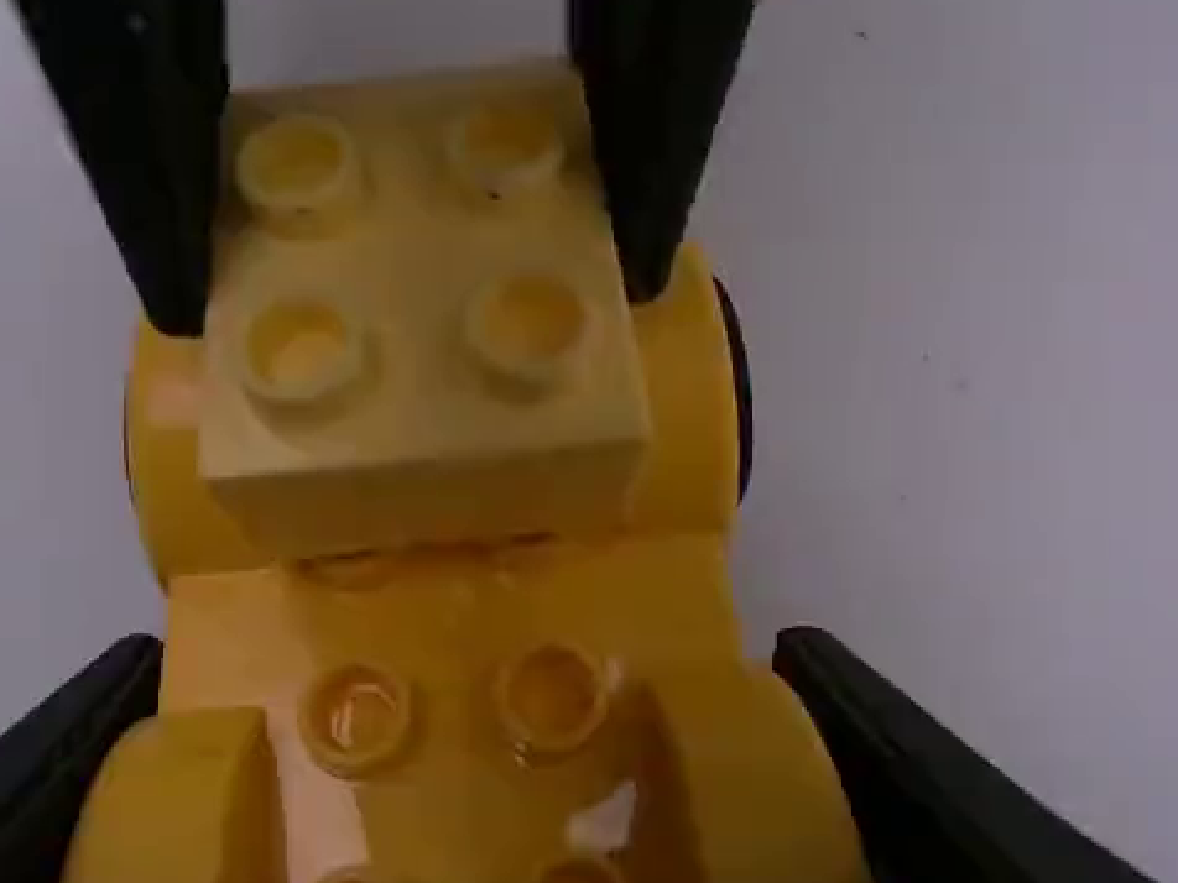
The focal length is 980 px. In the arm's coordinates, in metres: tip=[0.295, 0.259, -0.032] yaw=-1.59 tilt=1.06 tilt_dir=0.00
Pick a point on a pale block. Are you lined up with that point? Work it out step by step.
Pale block: at (424, 307)
Spot straight below the gripper: (485, 688)
Gap right in the image ≈ -0.002 m
Gap up in the image ≈ 0.018 m
Image right, in the arm's axes = (cos(yaw), sin(yaw)) = (cos(-1.59), sin(-1.59)) = (-0.019, -1.000)
Image up, in the arm's axes = (-sin(yaw), cos(yaw)) = (1.000, -0.019)
Move = gap right × image right + gap up × image up = -0.002 × (-0.019, -1.000) + 0.018 × (1.000, -0.019) = (0.018, 0.002) m
Goal = tip + move = (0.295, 0.259) + (0.018, 0.002) = (0.313, 0.261) m
Length of the move = √(0.018² + 0.002²) = 0.018 m
Lined up (within 0.02 m)? 0.018 < 0.02, so yes
